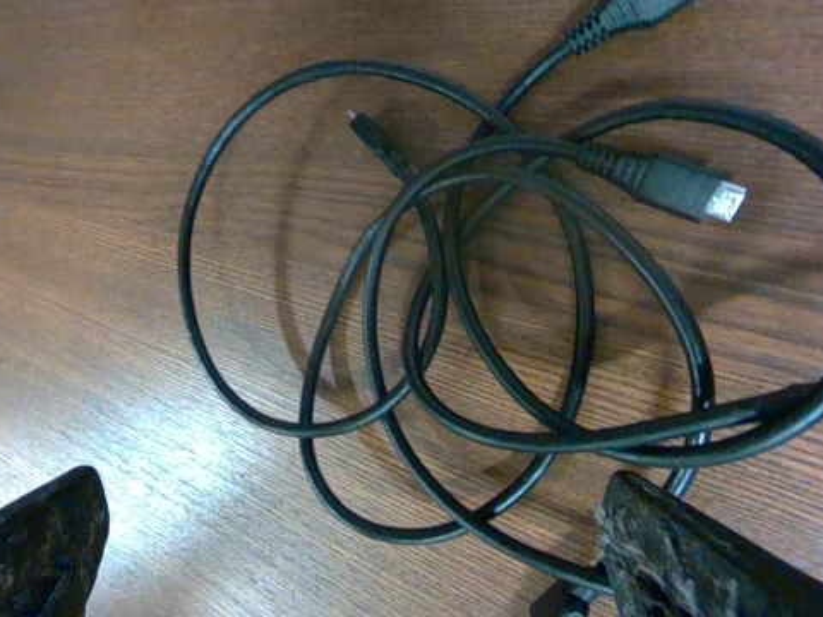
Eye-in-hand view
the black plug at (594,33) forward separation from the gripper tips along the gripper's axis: 131 mm
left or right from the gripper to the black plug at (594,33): right
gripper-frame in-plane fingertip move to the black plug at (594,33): right 79 mm, then up 77 mm
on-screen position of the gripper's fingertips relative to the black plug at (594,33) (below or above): below
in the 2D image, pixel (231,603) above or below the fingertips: below
